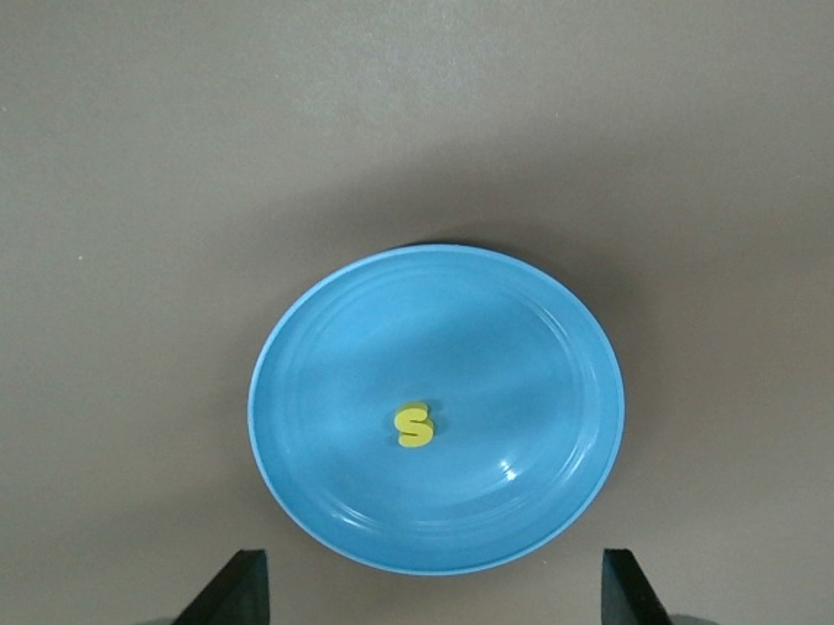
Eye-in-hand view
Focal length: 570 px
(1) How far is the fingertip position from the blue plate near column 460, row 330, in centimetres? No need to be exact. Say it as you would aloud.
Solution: Fifteen centimetres.
